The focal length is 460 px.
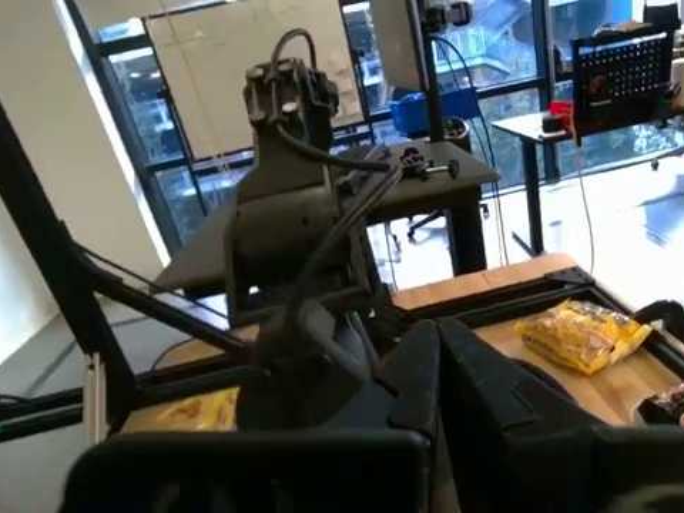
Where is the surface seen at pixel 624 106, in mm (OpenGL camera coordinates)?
(1358, 724, -2066)

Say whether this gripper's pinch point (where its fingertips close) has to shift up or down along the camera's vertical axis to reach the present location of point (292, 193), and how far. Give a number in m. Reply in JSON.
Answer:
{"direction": "up", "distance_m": 0.057}

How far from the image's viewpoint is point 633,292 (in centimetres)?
214.5

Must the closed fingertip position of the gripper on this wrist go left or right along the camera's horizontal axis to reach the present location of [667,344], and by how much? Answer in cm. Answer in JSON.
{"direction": "right", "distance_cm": 38.9}

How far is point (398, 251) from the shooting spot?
333.3 cm

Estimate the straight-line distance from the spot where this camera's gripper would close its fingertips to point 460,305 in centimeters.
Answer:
66.7

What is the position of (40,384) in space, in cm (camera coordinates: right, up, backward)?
(-167.6, -71.5, -277.0)

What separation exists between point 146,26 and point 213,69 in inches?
18.80

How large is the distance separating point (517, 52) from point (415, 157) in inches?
113.86

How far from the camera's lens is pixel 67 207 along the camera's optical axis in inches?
136.21

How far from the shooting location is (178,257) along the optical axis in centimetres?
115.8

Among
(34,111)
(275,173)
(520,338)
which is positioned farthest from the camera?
(34,111)

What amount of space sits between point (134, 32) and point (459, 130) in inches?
105.89

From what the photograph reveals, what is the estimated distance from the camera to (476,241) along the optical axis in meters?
1.729

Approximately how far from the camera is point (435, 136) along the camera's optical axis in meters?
1.397

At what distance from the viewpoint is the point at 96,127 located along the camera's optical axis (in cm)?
332.9

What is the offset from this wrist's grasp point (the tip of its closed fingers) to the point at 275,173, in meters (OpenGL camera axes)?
(-0.064, 0.072, -0.194)

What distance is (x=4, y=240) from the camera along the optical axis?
336.9 cm

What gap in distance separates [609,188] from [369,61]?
208.4cm

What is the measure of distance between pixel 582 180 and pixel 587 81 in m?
1.501

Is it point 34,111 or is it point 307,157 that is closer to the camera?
point 307,157

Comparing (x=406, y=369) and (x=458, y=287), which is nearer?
(x=406, y=369)

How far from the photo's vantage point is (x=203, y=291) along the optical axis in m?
1.015

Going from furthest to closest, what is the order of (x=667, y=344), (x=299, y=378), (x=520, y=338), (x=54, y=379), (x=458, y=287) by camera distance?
(x=54, y=379)
(x=458, y=287)
(x=520, y=338)
(x=667, y=344)
(x=299, y=378)

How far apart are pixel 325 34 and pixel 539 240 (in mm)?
1901

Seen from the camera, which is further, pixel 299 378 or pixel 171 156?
pixel 171 156

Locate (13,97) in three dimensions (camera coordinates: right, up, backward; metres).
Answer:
(-2.113, 1.031, -3.224)
